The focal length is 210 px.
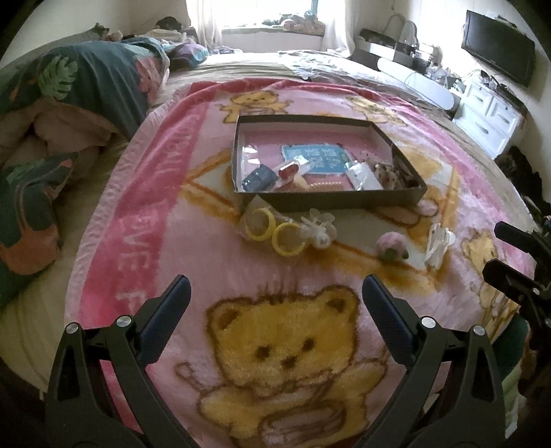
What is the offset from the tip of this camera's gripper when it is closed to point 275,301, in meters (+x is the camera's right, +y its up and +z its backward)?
(0.001, -0.046, -0.069)

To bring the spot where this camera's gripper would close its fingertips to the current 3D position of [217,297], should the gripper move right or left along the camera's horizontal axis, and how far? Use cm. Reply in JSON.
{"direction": "left", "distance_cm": 5.8}

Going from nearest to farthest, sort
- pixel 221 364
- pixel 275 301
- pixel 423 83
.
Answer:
pixel 221 364 < pixel 275 301 < pixel 423 83

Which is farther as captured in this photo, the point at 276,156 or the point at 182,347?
the point at 276,156

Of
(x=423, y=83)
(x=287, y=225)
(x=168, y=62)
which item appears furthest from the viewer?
(x=423, y=83)

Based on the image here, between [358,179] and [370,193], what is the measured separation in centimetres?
5.3

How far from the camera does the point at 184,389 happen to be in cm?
13.4

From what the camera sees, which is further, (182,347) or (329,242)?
(329,242)

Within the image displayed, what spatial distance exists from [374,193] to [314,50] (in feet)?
9.585

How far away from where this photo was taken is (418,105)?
729mm

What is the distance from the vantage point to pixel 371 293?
0.099 meters

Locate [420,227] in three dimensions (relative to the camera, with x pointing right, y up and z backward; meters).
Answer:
(0.224, -0.012, -0.271)

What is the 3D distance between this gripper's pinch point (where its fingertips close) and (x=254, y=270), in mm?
96

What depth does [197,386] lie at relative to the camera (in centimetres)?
13.9

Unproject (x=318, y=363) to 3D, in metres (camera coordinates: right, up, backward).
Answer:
(0.039, -0.131, -0.158)

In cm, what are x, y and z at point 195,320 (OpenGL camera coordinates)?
(-7.8, -9.9, -18.2)

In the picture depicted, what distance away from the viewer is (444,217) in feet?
0.948

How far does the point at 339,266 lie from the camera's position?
8.91 inches

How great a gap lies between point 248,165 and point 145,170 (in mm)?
195

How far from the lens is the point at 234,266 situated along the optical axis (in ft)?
0.733

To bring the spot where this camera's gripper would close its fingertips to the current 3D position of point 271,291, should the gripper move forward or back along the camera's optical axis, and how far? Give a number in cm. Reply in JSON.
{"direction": "forward", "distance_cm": 7.5}

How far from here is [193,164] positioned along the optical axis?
341mm

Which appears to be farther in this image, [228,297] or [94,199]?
[94,199]

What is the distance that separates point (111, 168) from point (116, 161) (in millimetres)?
23

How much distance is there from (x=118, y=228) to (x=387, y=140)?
0.508 meters

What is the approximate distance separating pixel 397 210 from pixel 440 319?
17.7 cm

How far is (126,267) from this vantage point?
21.2cm
